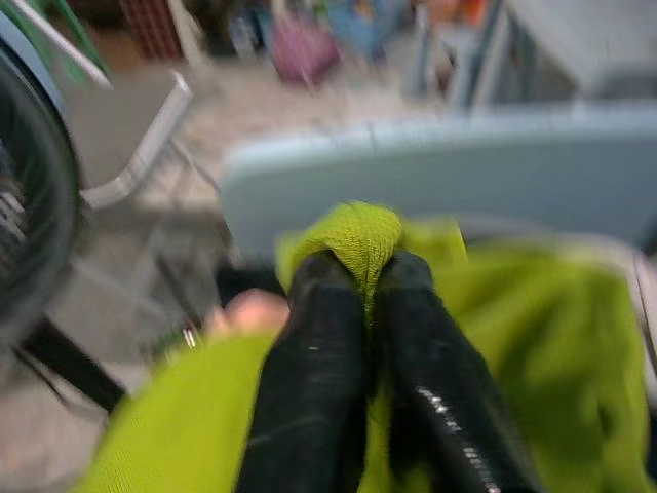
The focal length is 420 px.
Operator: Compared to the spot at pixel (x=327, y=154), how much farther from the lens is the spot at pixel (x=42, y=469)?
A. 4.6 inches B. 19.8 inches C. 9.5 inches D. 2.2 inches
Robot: B
